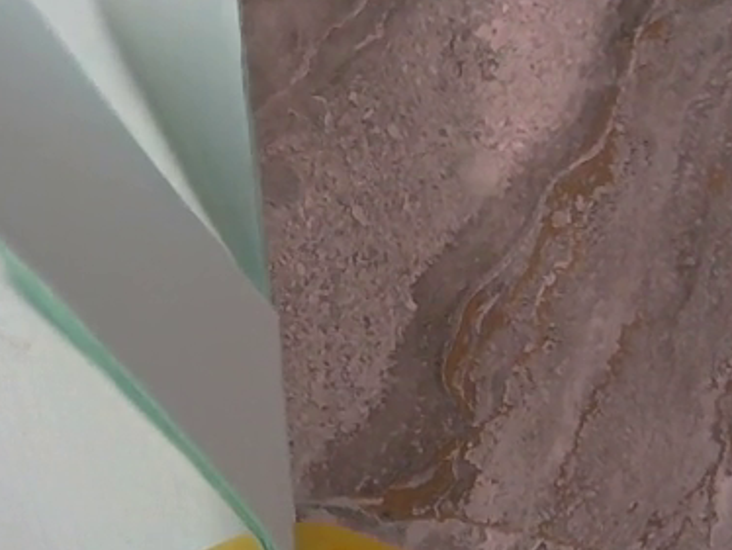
**At what distance from the camera does the spot at (656, 106) appear (centimeters)?**
In this image, the depth of the spot at (656, 106) is roughly 21.9 cm.

**closer one? the spot at (320, 435) / the spot at (637, 402)**
Looking at the spot at (320, 435) and the spot at (637, 402), what sits nearer the lens is the spot at (320, 435).

**From where this photo was taken, how far away is the spot at (402, 513) (centimeters)?**
The z-distance from the camera to the spot at (402, 513) is 22.7 cm.

**Please tell me the depth of the spot at (701, 190) as seen from the camera. Report lengths in centimeters.**
From where the picture was taken, the spot at (701, 190) is about 23.2 cm away.

**Quick one: depth of the spot at (693, 341) (centimeters)?**
The distance from the camera to the spot at (693, 341) is 24.5 cm.

**How far away from the viewer does the spot at (439, 500) sit (centimeters)?**
From where the picture was taken, the spot at (439, 500) is about 23.0 cm away.

